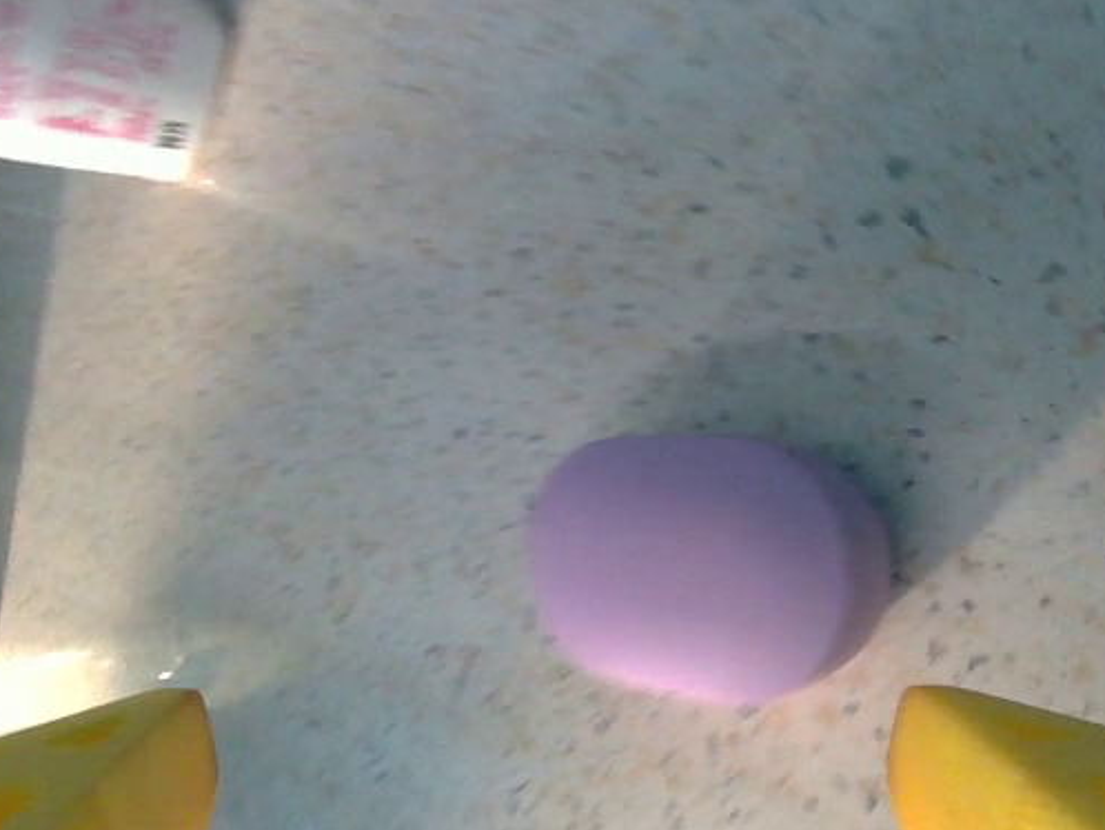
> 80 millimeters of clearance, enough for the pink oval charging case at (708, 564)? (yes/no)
yes
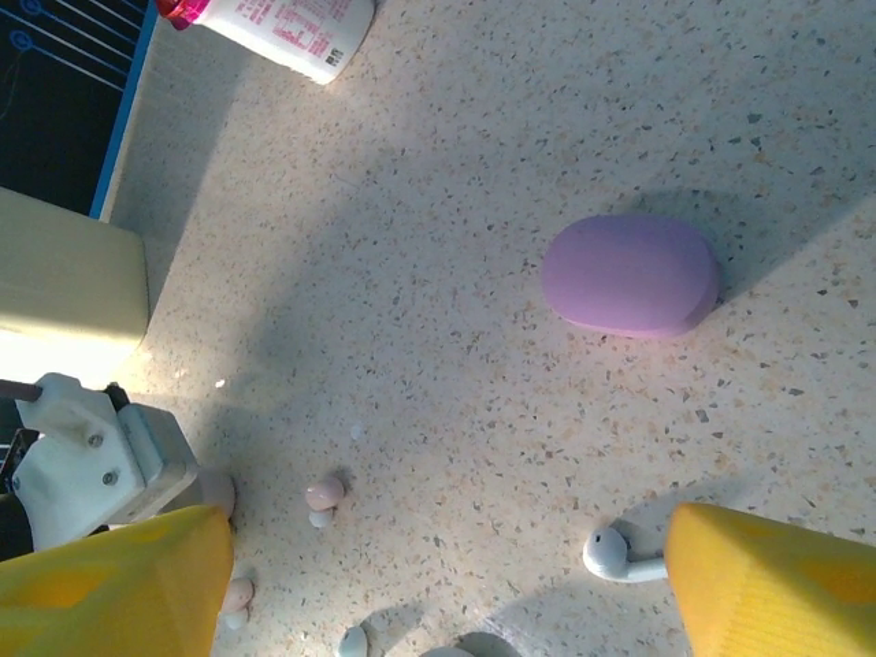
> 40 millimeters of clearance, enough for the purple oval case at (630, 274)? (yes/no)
no
